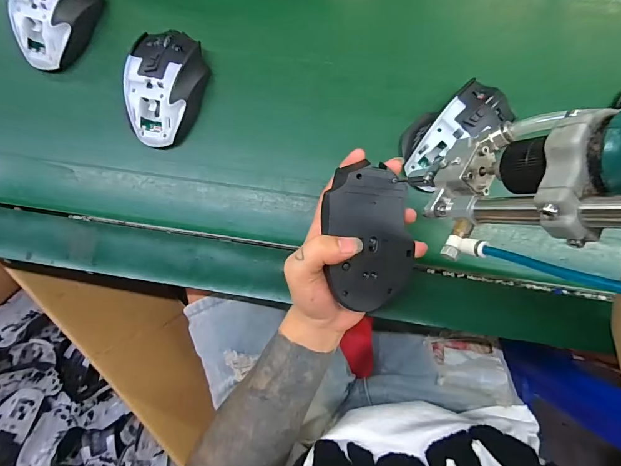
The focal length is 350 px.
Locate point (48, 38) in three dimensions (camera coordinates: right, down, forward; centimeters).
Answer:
(-26.4, -19.6, 35.6)

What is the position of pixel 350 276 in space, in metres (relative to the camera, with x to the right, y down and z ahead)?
(0.031, 0.034, 0.273)

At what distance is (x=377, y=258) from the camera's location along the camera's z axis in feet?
0.916

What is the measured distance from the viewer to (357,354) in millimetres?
723

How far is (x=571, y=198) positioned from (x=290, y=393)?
0.877 feet

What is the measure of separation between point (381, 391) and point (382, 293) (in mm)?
257

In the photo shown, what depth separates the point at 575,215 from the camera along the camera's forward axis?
0.136 metres

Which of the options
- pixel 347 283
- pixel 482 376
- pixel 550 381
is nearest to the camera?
pixel 347 283

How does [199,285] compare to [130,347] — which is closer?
[199,285]

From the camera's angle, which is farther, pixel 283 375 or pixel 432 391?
pixel 432 391

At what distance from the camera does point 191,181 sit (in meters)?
0.362

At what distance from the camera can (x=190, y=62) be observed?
0.348 m

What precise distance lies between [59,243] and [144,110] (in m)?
0.159

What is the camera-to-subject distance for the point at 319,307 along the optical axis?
0.279 m

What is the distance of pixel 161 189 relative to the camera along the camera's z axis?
1.202 feet

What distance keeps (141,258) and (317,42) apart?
0.459m

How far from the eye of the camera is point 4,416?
1.841 feet

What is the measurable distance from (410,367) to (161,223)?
0.375m

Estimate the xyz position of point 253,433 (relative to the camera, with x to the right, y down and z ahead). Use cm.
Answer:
(-5.1, 18.0, 31.5)

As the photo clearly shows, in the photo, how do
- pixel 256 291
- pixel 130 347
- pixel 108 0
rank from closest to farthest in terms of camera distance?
pixel 256 291 < pixel 108 0 < pixel 130 347

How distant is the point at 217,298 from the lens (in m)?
0.418

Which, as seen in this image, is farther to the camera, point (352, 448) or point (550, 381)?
point (550, 381)

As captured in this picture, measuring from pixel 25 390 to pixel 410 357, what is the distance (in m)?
0.628
